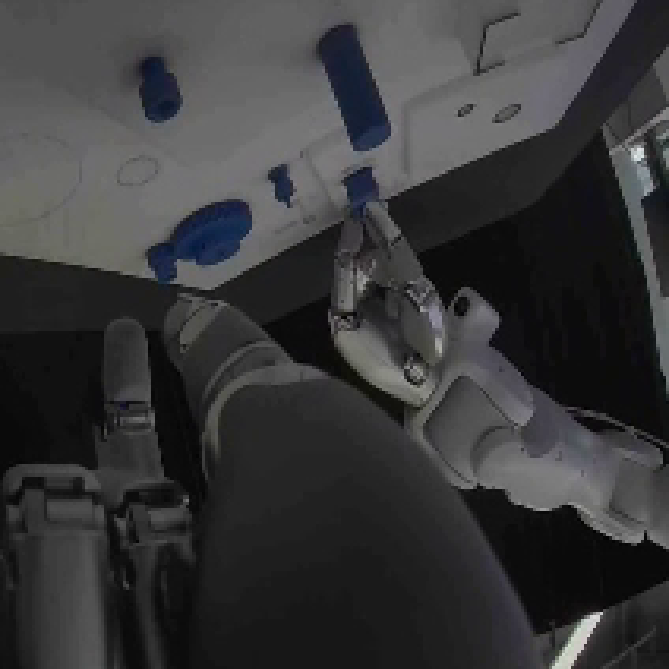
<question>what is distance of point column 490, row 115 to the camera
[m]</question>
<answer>roughly 0.299 meters</answer>
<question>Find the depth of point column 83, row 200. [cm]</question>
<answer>roughly 19.3 centimeters</answer>
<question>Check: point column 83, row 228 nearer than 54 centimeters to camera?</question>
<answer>yep</answer>
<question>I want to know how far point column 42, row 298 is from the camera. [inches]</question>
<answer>roughly 10.7 inches</answer>
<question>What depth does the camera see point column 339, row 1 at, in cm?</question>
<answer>roughly 14.1 centimeters</answer>
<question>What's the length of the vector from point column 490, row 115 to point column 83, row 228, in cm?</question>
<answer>roughly 28.3 centimeters</answer>
